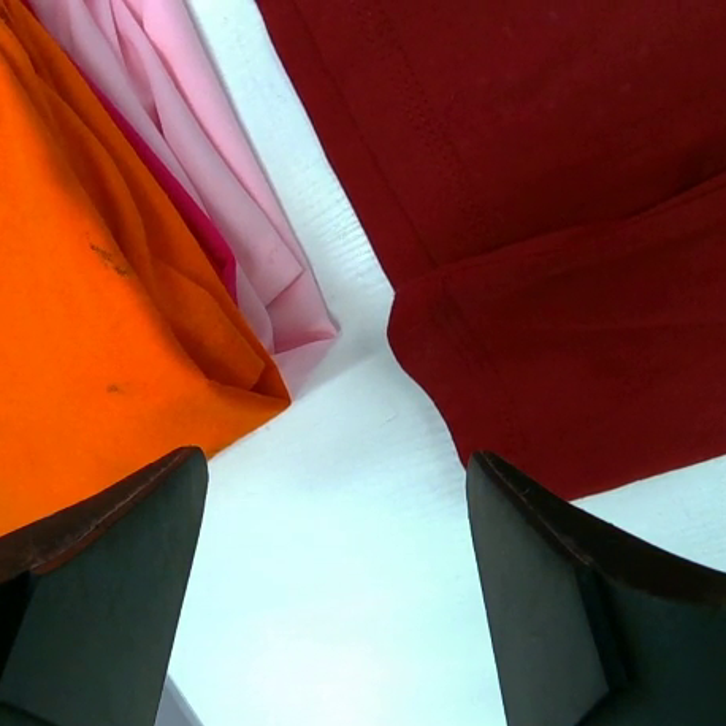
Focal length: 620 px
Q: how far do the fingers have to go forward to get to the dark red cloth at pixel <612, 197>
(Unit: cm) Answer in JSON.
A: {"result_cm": 8.8}
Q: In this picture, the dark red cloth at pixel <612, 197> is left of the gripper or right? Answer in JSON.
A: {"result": "right"}
